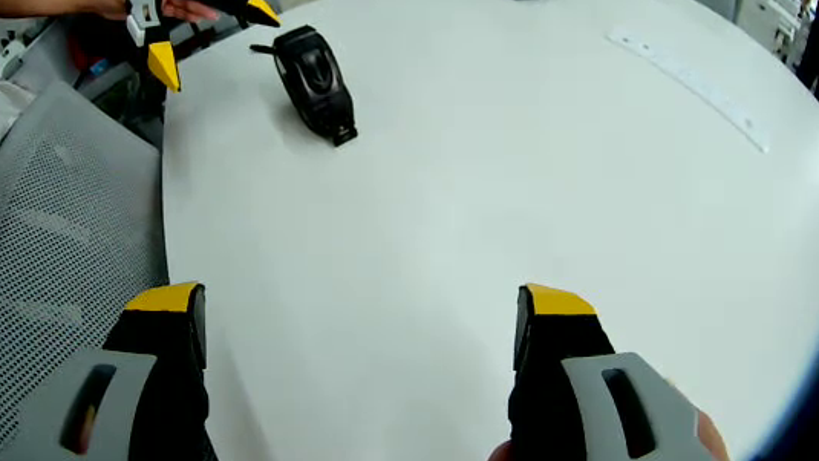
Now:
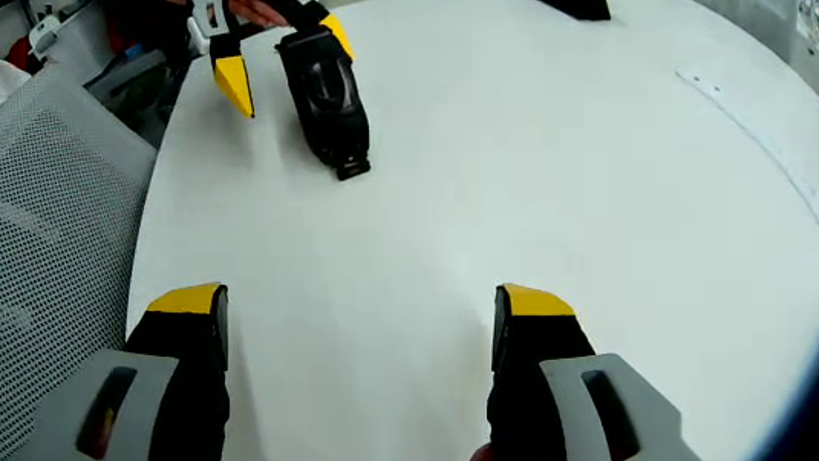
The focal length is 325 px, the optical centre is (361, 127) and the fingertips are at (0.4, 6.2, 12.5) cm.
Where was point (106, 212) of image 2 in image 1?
[129, 211]
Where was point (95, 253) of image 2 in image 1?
[127, 250]
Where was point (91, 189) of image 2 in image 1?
[111, 190]
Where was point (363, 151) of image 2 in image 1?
[351, 121]
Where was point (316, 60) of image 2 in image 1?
[310, 54]
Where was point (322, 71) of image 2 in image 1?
[316, 62]
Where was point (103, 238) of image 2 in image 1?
[131, 235]
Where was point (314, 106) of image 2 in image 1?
[311, 90]
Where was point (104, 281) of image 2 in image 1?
[140, 274]
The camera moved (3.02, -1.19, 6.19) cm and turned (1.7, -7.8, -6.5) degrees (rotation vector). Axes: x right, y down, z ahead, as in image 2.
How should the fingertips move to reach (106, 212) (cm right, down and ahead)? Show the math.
In image 1: (129, 211)
Lens distortion: too large to triangulate
Depth by eye ≈ 22.2 cm
Right of the camera ≈ -23.3 cm
Down from the camera ≈ 7.7 cm
From the fingertips = (right, down, depth) - fingertips = (-23.3, 7.7, 22.2) - (0.4, 6.2, 12.5) = (-23.7, 1.5, 9.7) cm
Between the fingers? no
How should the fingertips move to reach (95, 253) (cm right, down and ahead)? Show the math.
In image 1: (127, 250)
Lens distortion: too large to triangulate
Depth by eye ≈ 18.8 cm
Right of the camera ≈ -22.2 cm
Down from the camera ≈ 10.5 cm
From the fingertips = (right, down, depth) - fingertips = (-22.2, 10.5, 18.8) - (0.4, 6.2, 12.5) = (-22.6, 4.3, 6.3) cm
Between the fingers? no
